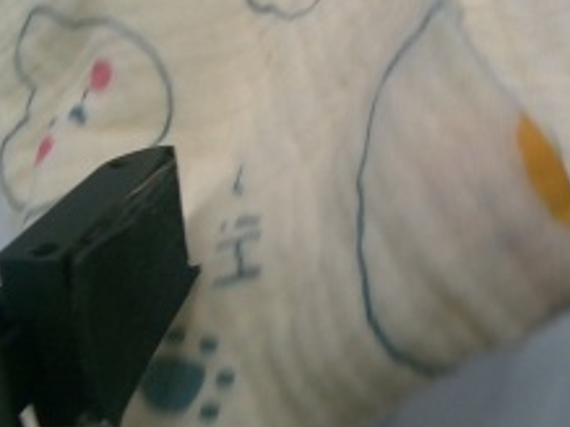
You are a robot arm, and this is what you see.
Q1. Compute the depth of the surface at 22,279 in camera coordinates. In mm, please.
A1. ~72 millimetres.

Q2. What's the distance from my viewpoint to the surface at 519,180 in mm?
A2. ~76 millimetres.

Q3. how far away is the surface at 29,378 from the camera in this shot
In mm, please.
A3. ~75 millimetres.

Q4. depth of the surface at 42,399
In mm, please.
A4. ~77 millimetres.

Q5. How far is the surface at 42,399 to the surface at 63,376 in mm?
A5. ~5 millimetres.

Q6. what depth is the surface at 126,225 at
In mm, please.
A6. ~82 millimetres.

